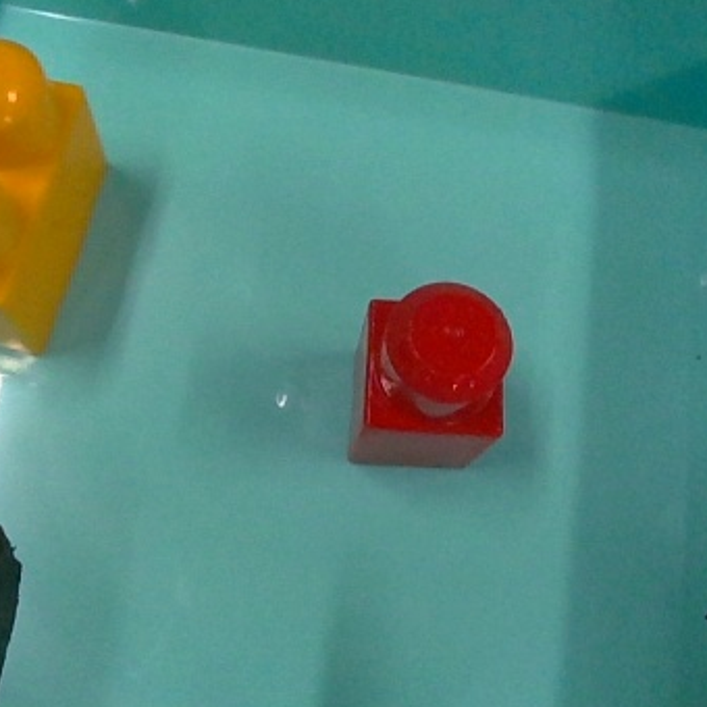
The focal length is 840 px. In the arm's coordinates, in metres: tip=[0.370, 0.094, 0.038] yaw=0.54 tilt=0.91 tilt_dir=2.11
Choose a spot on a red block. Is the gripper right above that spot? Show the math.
Red block: pixel (433, 348)
Going straight down, the gripper lands at: (318, 606)
Gap right in the picture ≈ 0.023 m
Gap up in the picture ≈ 0.049 m
Picture right, in the arm's axes = (cos(yaw), sin(yaw)) = (cos(0.54), sin(0.54)) = (0.858, 0.514)
Picture up, in the arm's axes = (-sin(yaw), cos(yaw)) = (-0.514, 0.858)
Move = gap right × picture right + gap up × picture up = 0.023 × (0.858, 0.514) + 0.049 × (-0.514, 0.858) = (-0.005, 0.054) m
New position = tip + move = (0.370, 0.094) + (-0.005, 0.054) = (0.365, 0.148) m
Distance to move = √((-0.005)² + 0.054²) = 0.054 m
Lined up (within 0.02 m)? 0.054 ≥ 0.02, so no
